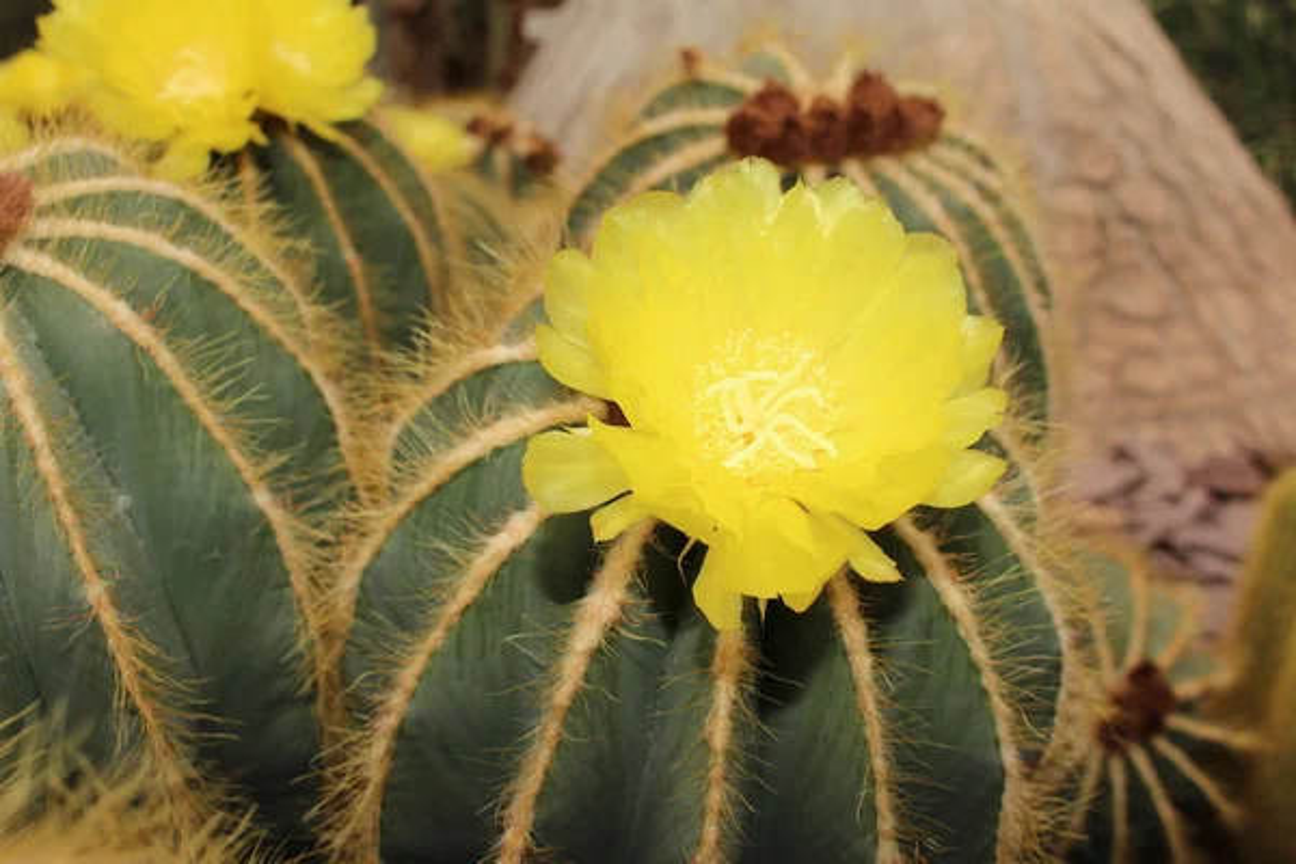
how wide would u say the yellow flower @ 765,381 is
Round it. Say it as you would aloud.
Two inches.
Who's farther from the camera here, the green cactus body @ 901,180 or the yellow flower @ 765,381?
The green cactus body.
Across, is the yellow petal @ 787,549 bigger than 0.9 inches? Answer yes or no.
No.
